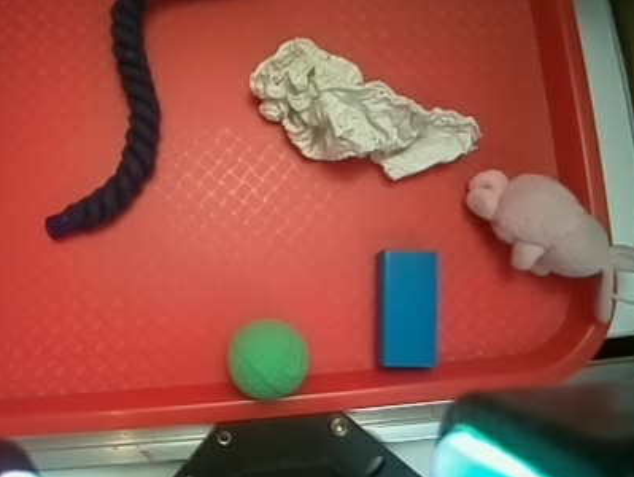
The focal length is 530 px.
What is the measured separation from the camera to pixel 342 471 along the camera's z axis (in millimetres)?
249

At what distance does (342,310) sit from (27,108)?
0.674 feet

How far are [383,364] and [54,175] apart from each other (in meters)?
0.202

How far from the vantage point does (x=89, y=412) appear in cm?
24.5

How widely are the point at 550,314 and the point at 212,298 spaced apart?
0.187m

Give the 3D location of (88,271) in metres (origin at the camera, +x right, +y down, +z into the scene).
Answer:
(-0.121, 0.016, 0.266)

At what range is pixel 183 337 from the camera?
269mm

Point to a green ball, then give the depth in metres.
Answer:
[269,356], 0.243 metres

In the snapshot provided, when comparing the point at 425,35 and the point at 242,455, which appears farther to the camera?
the point at 425,35

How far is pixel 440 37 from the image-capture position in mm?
317

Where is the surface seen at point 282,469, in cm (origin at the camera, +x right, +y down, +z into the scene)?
(-1.6, 11.0, 24.1)

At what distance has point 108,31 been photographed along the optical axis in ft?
0.949

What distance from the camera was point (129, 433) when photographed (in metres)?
0.256

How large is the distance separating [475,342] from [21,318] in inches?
9.67

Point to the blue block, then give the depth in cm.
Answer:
(407,310), 27.4 cm

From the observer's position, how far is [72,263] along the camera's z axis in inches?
10.46

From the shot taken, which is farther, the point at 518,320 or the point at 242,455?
the point at 518,320

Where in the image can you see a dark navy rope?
[142, 104]

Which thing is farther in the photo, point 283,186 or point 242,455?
point 283,186

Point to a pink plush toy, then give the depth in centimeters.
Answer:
[547,226], 26.9 centimeters

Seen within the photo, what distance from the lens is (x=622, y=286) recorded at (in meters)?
0.310
